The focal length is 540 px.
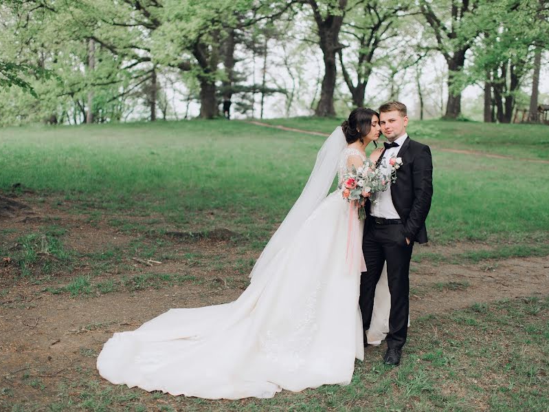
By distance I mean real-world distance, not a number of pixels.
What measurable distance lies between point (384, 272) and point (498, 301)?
2.40 metres

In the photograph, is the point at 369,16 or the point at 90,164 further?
the point at 369,16

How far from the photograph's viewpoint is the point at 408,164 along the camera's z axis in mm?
5027

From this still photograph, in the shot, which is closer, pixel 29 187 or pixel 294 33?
pixel 29 187

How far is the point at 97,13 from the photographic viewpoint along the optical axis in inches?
1080

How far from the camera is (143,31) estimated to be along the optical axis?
31.9m

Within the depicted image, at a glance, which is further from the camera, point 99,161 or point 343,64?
point 343,64

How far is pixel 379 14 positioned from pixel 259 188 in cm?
3095

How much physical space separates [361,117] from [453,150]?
838 inches

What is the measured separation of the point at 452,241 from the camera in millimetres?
10644

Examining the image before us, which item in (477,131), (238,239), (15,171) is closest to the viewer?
(238,239)

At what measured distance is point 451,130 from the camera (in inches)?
1271

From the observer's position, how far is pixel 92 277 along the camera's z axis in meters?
7.43

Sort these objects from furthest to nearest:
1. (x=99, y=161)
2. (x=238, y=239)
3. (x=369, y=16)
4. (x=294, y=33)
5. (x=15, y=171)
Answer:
(x=294, y=33) > (x=369, y=16) > (x=99, y=161) > (x=15, y=171) > (x=238, y=239)

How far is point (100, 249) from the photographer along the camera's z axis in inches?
342

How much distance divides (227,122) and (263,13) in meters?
8.08

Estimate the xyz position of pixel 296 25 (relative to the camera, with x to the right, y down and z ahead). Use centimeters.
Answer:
(183, -1501, 4546)

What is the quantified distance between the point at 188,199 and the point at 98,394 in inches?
347

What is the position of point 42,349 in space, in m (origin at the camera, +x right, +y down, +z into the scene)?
(-2.20, 1.36, 5.16)

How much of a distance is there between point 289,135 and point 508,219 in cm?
1768

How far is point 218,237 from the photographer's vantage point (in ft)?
32.3

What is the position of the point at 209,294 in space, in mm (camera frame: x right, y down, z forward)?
(-845, 1147, 7041)

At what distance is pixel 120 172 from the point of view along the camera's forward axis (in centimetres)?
1576
